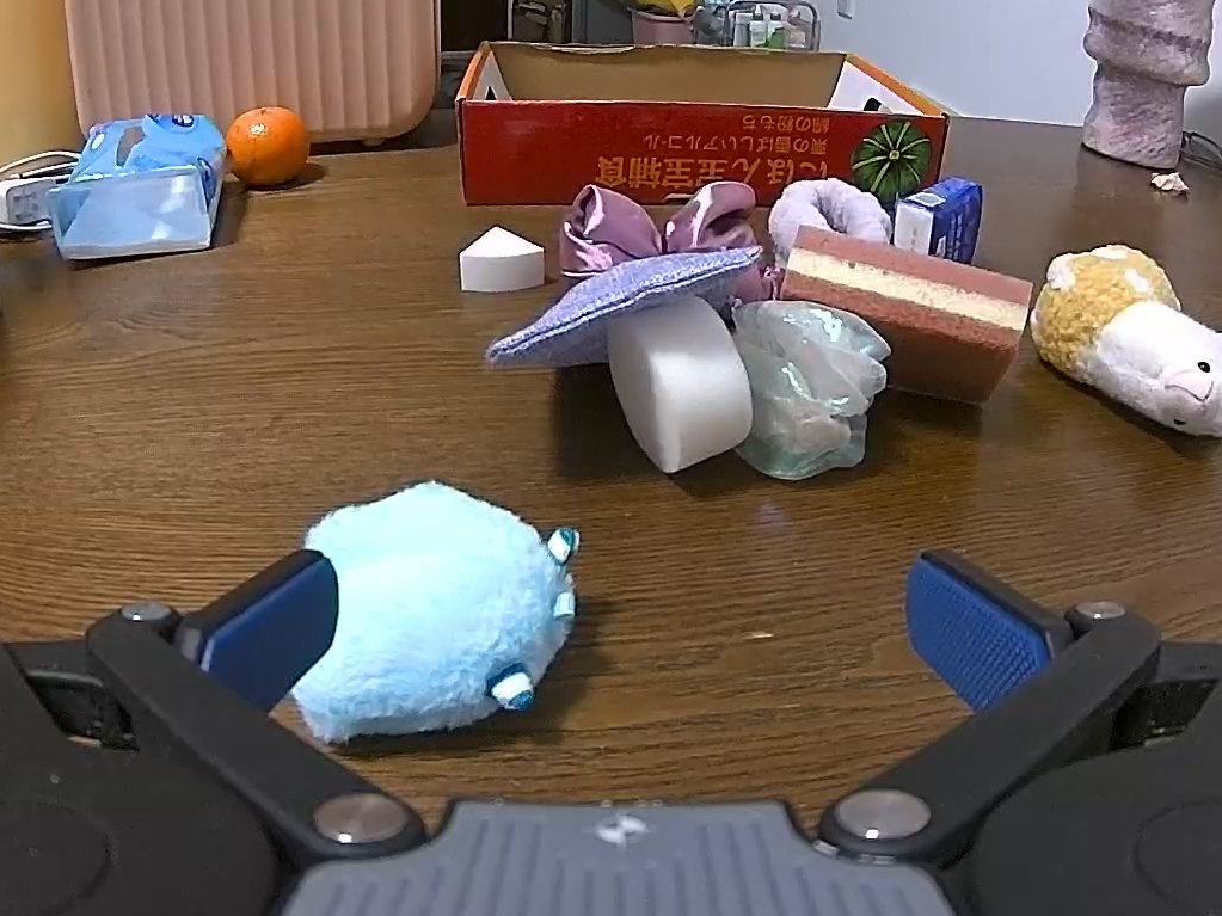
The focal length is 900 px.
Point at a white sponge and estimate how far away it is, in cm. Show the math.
Location: (499, 260)
Edges: (460, 259), (544, 259)
Size in the image = 544 − 460 = 84 px
Physical size ≈ 4.4 cm
Depth = focal length × physical size ÷ size in the image = 900 × 4.4 ÷ 84 = 47.1 cm
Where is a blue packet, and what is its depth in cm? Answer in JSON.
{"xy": [148, 179], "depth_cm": 47.8}
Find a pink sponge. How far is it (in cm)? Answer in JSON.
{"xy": [951, 325], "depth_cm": 33.2}
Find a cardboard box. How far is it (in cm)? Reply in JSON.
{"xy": [652, 125], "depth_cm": 56.1}
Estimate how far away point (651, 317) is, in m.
0.315
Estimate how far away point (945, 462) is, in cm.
34.6
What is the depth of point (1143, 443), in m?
0.359
